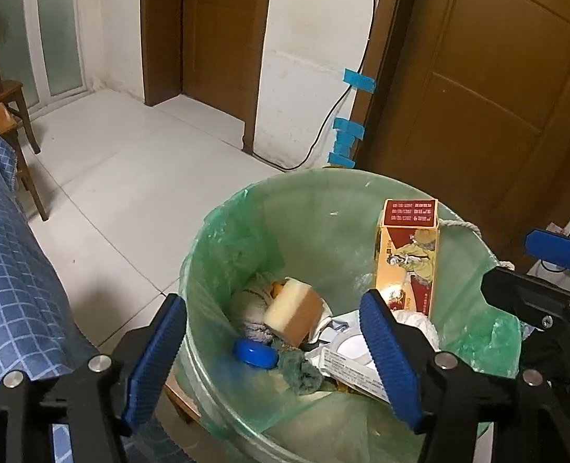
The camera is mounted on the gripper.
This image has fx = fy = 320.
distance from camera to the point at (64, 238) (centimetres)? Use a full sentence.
The range from the camera to the point at (64, 238) is 107.3 centimetres.
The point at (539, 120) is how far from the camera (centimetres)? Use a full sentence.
From the viewpoint of this photo, the point at (539, 120) is 86.4 centimetres away.
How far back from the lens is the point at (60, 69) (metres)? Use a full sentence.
From where the picture was taken, the point at (60, 69) is about 1.653 metres away.
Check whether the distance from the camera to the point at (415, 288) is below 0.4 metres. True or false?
true
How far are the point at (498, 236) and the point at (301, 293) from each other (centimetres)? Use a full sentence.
A string stretched from the point at (498, 236) to the point at (301, 293) would measure 135.0 centimetres.
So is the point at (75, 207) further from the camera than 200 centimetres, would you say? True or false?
false
